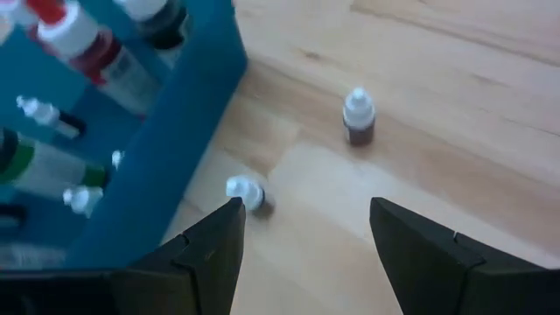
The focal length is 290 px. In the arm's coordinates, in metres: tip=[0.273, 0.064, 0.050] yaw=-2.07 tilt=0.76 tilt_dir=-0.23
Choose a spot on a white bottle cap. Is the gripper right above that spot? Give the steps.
White bottle cap: at (68, 36)
Going straight down, the gripper lands at: (326, 230)
Offset right in the image ≈ -0.127 m
Offset up in the image ≈ 0.098 m
Image right, in the arm's axes = (cos(yaw), sin(yaw)) = (cos(-2.07), sin(-2.07)) = (-0.479, -0.878)
Image up, in the arm's axes = (-sin(yaw), cos(yaw)) = (0.878, -0.479)
Move = offset right × image right + offset up × image up = -0.127 × (-0.479, -0.878) + 0.098 × (0.878, -0.479) = (0.147, 0.065) m
Target = tip + move = (0.273, 0.064) + (0.147, 0.065) = (0.420, 0.129) m
Distance to move = √(0.147² + 0.065²) = 0.161 m
Lined up (within 0.02 m)? 0.161 ≥ 0.02, so no
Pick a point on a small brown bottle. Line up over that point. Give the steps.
Small brown bottle: at (359, 113)
Going straight down, the gripper lands at: (326, 230)
Offset right in the image ≈ 0.025 m
Offset up in the image ≈ 0.059 m
Image right, in the arm's axes = (cos(yaw), sin(yaw)) = (cos(-2.07), sin(-2.07)) = (-0.479, -0.878)
Image up, in the arm's axes = (-sin(yaw), cos(yaw)) = (0.878, -0.479)
Move = offset right × image right + offset up × image up = 0.025 × (-0.479, -0.878) + 0.059 × (0.878, -0.479) = (0.040, -0.050) m
Target = tip + move = (0.273, 0.064) + (0.040, -0.050) = (0.313, 0.014) m
Distance to move = √(0.040² + (-0.050)²) = 0.064 m
Lined up before the move (within 0.02 m)? 0.064 ≥ 0.02, so no
